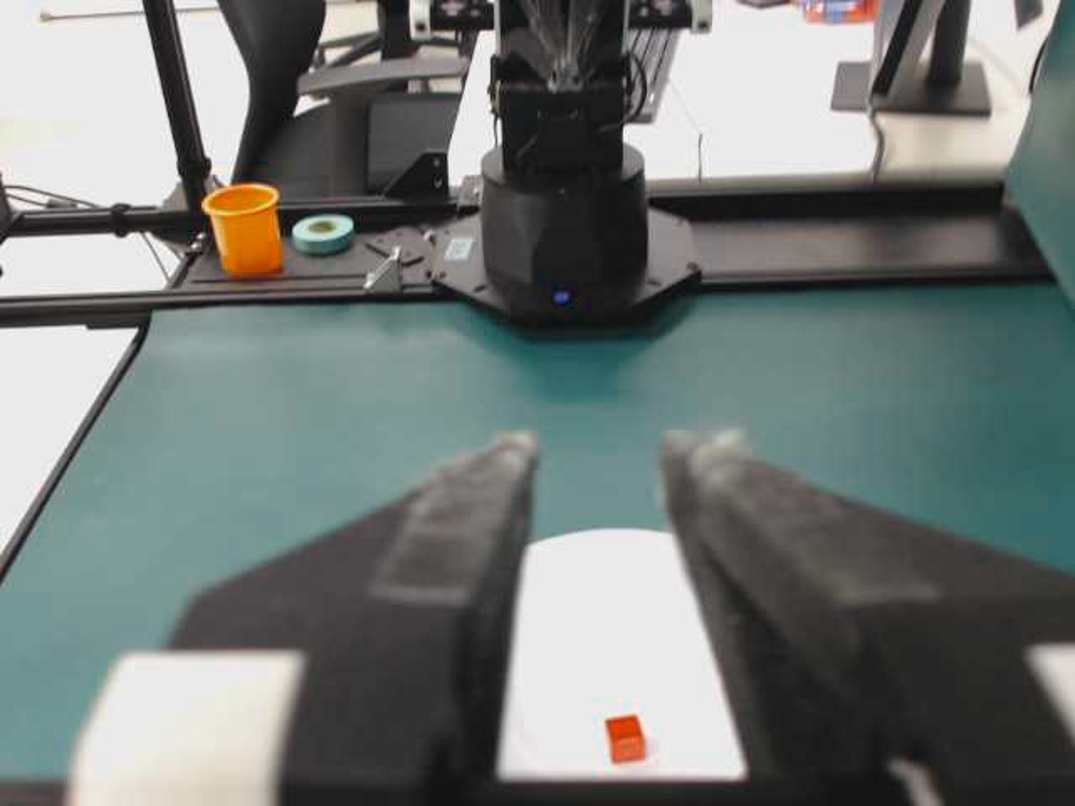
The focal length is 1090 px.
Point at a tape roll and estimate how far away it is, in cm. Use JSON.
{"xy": [323, 232], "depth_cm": 88.6}
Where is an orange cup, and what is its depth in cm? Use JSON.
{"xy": [246, 227], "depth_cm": 81.2}
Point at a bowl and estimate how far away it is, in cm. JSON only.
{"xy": [588, 638], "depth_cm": 48.7}
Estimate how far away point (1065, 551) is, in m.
0.56
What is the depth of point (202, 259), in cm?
86.2
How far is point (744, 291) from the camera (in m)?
0.81
